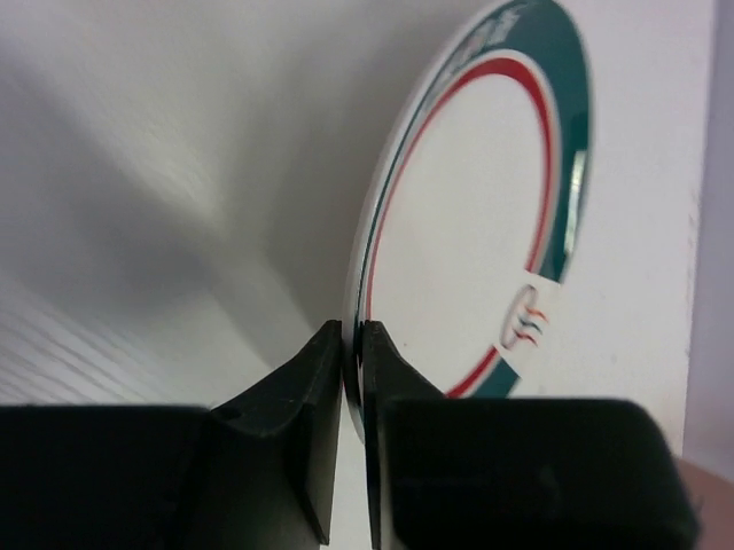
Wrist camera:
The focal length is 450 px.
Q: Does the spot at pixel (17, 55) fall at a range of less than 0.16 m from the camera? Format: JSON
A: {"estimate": true}
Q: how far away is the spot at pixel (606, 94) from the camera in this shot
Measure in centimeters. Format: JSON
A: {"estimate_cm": 27.2}
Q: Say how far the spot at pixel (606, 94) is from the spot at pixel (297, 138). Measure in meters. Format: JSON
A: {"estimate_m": 0.216}
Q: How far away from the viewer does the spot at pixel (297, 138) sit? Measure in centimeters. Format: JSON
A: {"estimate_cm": 15.4}
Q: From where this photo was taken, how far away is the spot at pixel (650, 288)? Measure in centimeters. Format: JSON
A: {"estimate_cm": 41.7}
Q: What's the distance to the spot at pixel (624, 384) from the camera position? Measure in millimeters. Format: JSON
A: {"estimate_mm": 456}
